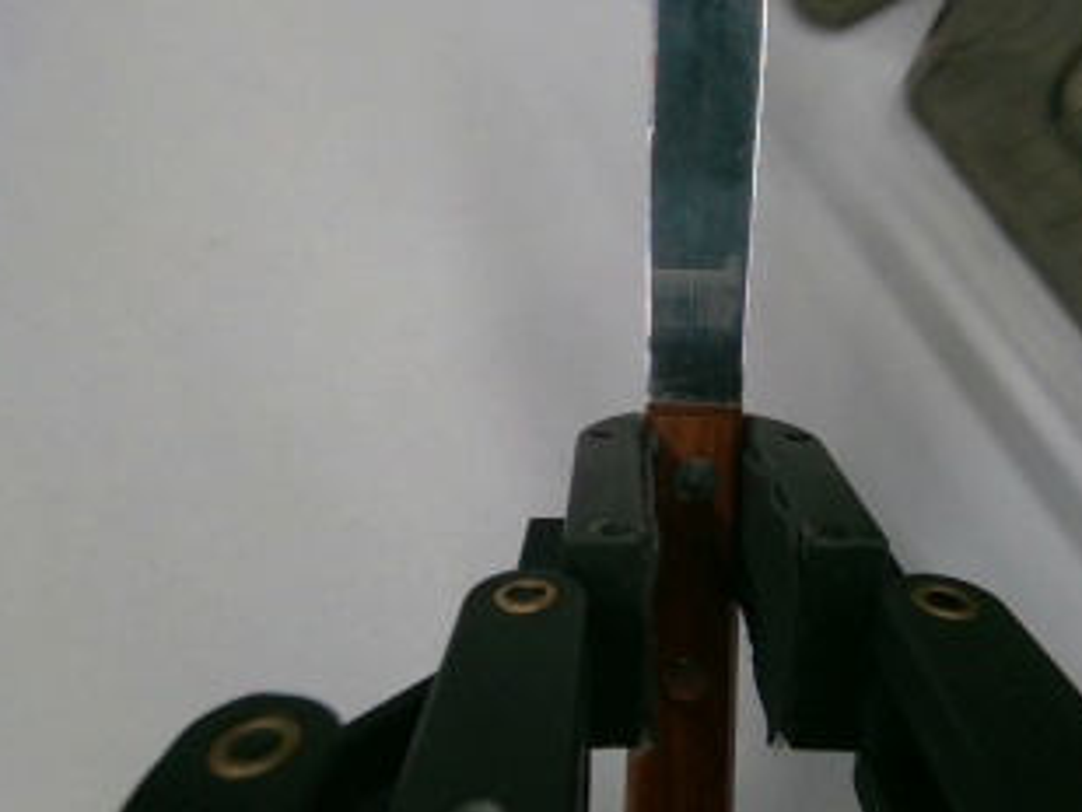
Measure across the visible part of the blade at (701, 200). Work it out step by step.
Real size ≈ 1.1 cm
Opposite edges: (654, 199), (752, 202)
Apparent size = √((752 − 654)² + (202 − 199)²) = 98 px
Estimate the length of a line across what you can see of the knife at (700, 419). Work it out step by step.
Real size ≈ 1.1 cm
Opposite edges: (644, 418), (742, 421)
Apparent size = √((742 − 644)² + (421 − 418)²) = 98 px
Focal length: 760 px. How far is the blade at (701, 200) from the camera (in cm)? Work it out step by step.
Distance = focal length × real size / apparent size = 760 × 1.1 / 98 = 8.5 cm
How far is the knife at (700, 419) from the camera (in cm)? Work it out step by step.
Distance = focal length × real size / apparent size = 760 × 1.1 / 98 = 8.5 cm
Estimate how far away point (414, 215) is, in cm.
17.3
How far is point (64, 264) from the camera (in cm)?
17.3
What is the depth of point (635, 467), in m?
0.083
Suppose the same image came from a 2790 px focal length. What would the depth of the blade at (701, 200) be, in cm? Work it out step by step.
Distance = focal length × real size / apparent size = 2790 × 1.1 / 98 = 31.3 cm
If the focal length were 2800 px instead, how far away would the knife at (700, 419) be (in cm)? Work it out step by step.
Distance = focal length × real size / apparent size = 2800 × 1.1 / 98 = 31.4 cm
